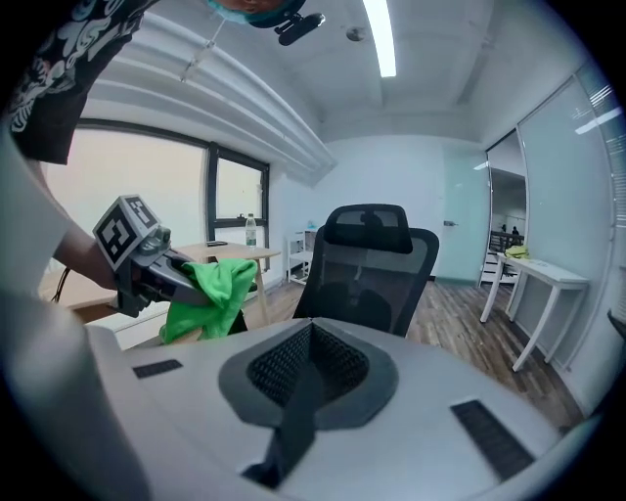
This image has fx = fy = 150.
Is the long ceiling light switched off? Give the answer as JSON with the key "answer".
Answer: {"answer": "no"}
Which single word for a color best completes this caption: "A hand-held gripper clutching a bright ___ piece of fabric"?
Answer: Green
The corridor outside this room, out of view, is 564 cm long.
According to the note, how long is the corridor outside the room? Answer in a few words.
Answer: 564 cm long
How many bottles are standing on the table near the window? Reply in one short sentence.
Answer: There is one bottle on the table.
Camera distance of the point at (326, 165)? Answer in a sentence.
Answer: In camera coordinates, the point at (326, 165) has a depth of 2.92 m.
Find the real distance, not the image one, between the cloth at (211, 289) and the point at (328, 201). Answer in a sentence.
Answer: A string stretched from the cloth at (211, 289) to the point at (328, 201) would measure 3.02 m.
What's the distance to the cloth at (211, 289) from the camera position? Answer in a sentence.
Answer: The camera sees the cloth at (211, 289) at a depth of 0.16 m.
